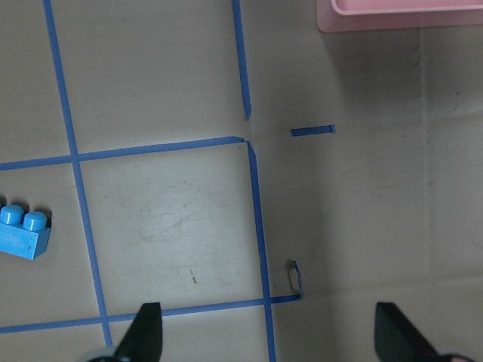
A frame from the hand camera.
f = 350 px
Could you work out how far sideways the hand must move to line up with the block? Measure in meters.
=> 0.305 m to the left
